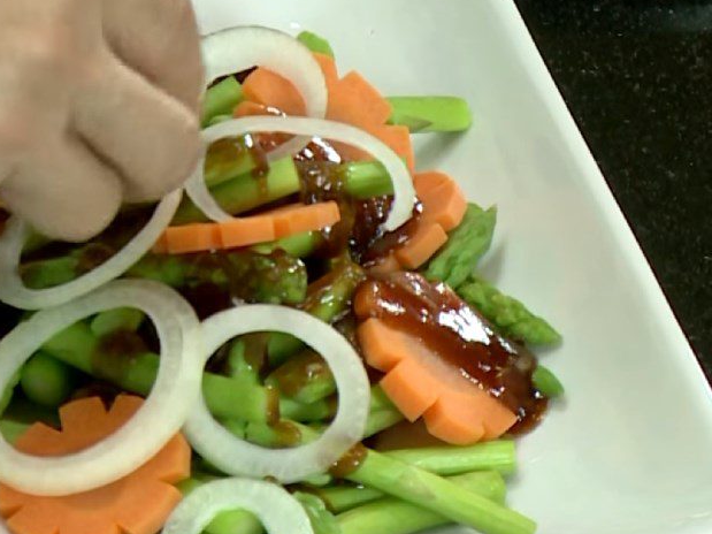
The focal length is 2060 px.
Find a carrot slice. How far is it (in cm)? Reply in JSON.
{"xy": [99, 505], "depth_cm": 47.9}
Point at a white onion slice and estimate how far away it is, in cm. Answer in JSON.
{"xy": [124, 439], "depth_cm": 47.7}
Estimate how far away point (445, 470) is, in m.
0.501
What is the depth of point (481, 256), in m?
0.548
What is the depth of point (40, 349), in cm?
50.4
